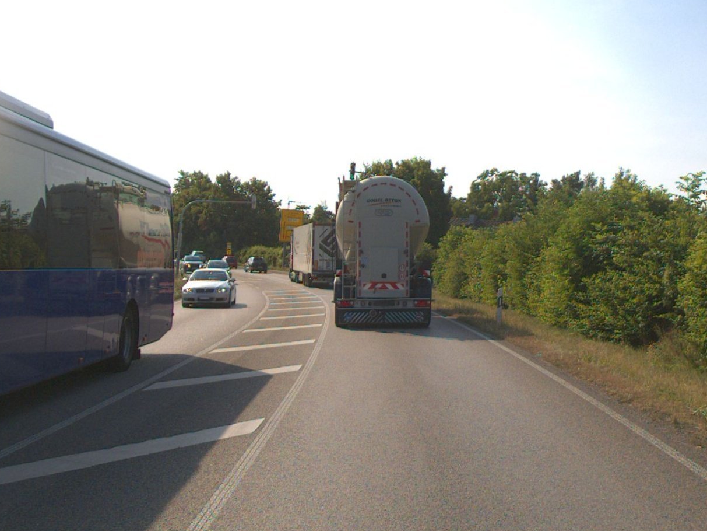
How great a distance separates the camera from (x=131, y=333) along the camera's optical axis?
14.2 m

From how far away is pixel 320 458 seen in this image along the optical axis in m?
7.69

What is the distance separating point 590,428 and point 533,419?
2.48 feet

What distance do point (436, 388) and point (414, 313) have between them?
1182 centimetres

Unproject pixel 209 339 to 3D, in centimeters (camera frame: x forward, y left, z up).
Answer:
(2035, 304, -150)

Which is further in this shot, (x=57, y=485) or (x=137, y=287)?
(x=137, y=287)

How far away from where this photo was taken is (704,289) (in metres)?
14.8

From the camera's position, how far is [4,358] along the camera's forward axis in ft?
30.2

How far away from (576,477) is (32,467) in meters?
4.12

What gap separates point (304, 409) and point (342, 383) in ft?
8.03

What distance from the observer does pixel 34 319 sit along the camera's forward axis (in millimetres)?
9995

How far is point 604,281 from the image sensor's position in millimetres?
19907

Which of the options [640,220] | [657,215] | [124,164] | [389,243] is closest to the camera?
[124,164]

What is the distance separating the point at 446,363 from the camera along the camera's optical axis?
1524cm

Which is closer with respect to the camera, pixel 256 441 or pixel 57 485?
pixel 57 485

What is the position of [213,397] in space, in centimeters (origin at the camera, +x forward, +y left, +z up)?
(1139, 166, -150)

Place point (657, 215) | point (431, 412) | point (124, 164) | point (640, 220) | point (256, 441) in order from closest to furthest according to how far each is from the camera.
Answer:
point (256, 441)
point (431, 412)
point (124, 164)
point (657, 215)
point (640, 220)

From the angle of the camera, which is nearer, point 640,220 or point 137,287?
point 137,287

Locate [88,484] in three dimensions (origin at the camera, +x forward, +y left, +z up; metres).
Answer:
(6.81, 1.85, -1.46)

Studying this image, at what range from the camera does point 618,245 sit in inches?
804

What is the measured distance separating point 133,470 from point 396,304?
16815 mm

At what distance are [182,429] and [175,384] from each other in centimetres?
352

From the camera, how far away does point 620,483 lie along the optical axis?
265 inches
